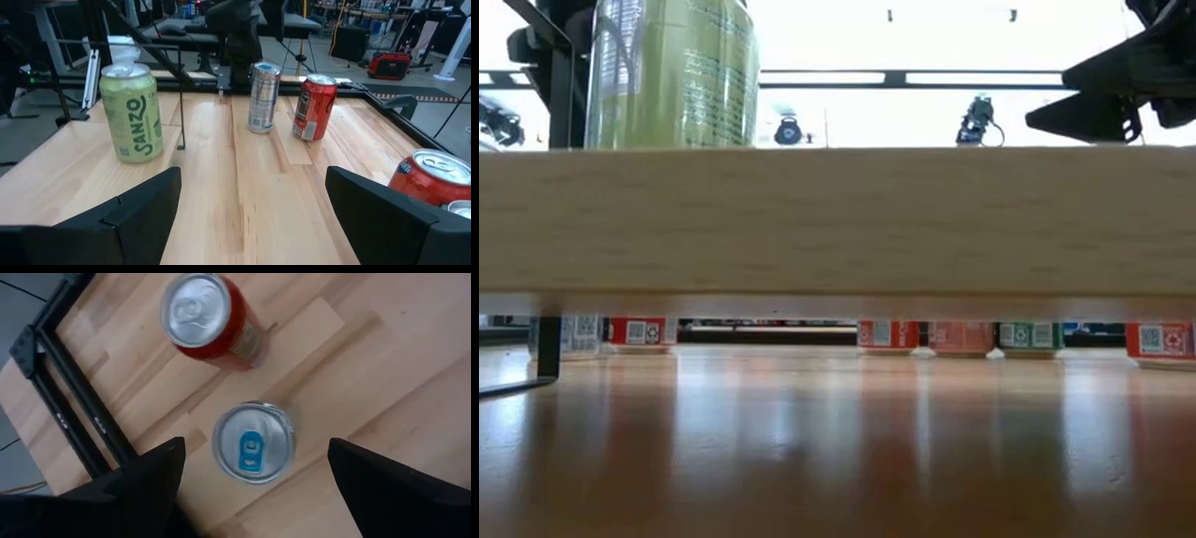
Along the approach vector, what's the offset from the TCP to the red can located at 207,318?
A: 23.1 cm
B: 7.4 cm
C: 13.1 cm
B
alignment move for the red can located at 207,318?
A: left 3.0 cm / down 5.7 cm
B: right 3.0 cm / down 5.7 cm
C: left 3.0 cm / up 5.7 cm
D: right 3.0 cm / up 5.7 cm
C
